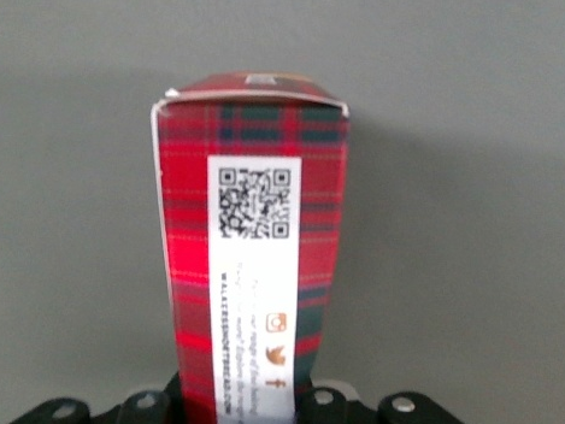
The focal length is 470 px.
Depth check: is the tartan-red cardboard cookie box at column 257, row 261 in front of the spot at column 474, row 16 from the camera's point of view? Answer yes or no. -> Yes.
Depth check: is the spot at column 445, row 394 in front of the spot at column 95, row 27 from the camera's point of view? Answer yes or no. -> No.
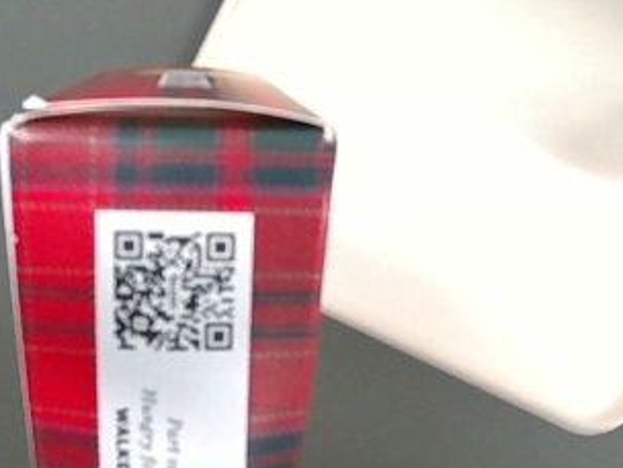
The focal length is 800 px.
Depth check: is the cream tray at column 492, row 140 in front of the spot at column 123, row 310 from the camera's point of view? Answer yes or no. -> No.
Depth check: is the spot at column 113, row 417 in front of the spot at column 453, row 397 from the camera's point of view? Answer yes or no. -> Yes.
